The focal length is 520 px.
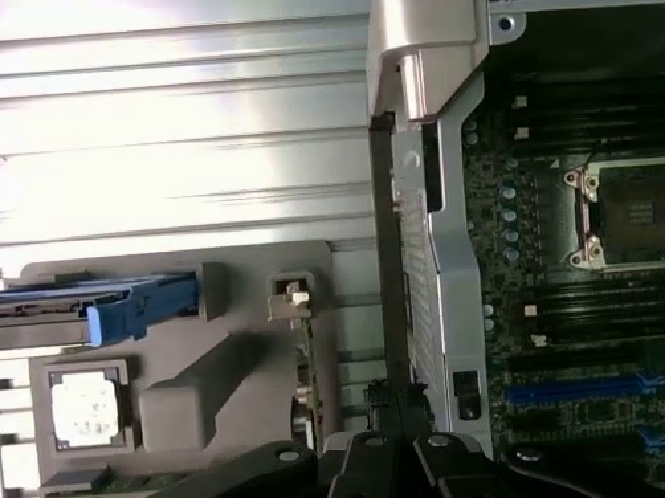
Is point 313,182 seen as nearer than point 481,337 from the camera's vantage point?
No

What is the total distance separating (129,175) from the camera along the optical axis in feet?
1.25

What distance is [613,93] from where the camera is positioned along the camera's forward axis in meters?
0.34

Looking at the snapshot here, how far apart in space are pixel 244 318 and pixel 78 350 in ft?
0.49

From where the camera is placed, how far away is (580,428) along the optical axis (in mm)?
348

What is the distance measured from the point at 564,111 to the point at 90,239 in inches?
13.47

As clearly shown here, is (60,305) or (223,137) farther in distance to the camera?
(223,137)

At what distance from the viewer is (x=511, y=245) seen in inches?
13.58

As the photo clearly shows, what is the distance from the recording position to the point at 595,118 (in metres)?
0.34

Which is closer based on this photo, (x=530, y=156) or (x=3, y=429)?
(x=530, y=156)

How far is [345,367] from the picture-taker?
0.37 meters

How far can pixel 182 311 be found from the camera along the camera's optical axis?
33.2 cm

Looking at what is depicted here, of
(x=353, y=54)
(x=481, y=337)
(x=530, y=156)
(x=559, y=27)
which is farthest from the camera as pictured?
(x=353, y=54)

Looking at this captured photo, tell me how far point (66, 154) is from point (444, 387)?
31.8 centimetres

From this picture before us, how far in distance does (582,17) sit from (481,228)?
0.16 metres

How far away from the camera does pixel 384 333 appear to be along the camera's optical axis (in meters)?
0.36

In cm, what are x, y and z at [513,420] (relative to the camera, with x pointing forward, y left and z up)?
(34.9, -12.4, -11.8)

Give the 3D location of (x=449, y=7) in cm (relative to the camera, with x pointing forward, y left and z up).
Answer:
(19.7, -4.5, 9.3)

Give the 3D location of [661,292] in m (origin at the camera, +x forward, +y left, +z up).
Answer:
(0.340, -0.225, -0.029)

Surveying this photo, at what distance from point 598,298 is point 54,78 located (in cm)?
41.0

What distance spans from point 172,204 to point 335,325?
0.14 meters

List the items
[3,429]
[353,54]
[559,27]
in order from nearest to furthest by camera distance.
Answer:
[559,27]
[353,54]
[3,429]

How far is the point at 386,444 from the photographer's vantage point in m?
0.11
